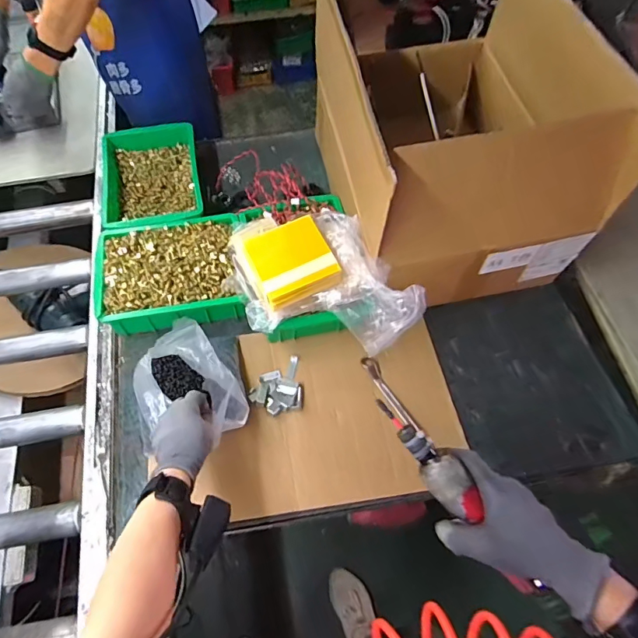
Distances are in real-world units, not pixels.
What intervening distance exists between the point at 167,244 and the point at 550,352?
2.120ft

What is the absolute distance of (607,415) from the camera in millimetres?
698

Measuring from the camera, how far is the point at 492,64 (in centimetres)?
85.0

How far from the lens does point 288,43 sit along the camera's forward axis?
2050 millimetres

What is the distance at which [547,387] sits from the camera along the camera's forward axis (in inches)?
28.32

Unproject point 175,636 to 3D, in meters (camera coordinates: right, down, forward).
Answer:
(-0.397, 0.867, 1.173)

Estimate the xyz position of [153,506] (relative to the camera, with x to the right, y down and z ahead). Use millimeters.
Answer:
(-169, 189, 431)

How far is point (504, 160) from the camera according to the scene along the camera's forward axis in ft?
1.823

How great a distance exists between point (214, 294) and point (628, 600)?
582 millimetres

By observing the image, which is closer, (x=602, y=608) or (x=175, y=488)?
(x=602, y=608)

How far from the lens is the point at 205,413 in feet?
1.912

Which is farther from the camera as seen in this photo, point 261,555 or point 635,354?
point 261,555

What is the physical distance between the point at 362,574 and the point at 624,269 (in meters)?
1.006

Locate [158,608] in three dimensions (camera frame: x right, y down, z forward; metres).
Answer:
(-0.133, 0.237, 0.351)

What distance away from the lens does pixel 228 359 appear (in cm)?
67.1

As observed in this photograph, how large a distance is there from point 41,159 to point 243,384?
71.8 cm

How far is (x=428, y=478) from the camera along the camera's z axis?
0.443m

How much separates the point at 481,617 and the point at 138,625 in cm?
33.7

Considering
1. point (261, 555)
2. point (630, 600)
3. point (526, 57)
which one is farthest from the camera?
point (261, 555)

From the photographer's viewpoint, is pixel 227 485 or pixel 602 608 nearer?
pixel 602 608

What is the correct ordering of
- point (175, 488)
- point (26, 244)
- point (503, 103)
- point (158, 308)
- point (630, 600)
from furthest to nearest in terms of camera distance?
point (26, 244), point (503, 103), point (158, 308), point (175, 488), point (630, 600)

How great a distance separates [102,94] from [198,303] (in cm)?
69.2

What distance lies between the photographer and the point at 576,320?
78.8 cm
